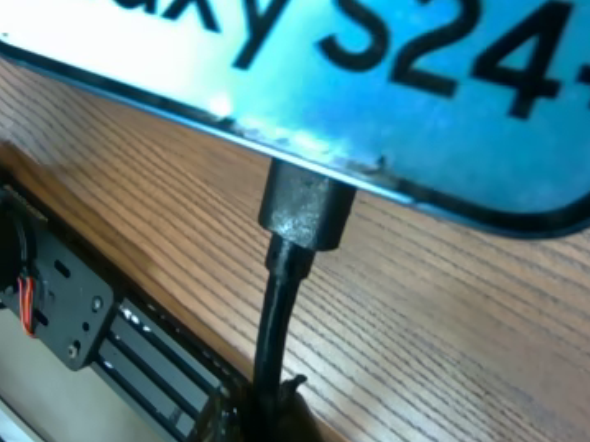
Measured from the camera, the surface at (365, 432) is 29.3 centimetres away.
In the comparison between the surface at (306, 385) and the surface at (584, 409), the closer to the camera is the surface at (584, 409).
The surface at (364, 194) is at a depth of 28.5 centimetres.
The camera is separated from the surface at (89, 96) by 35.6 centimetres.
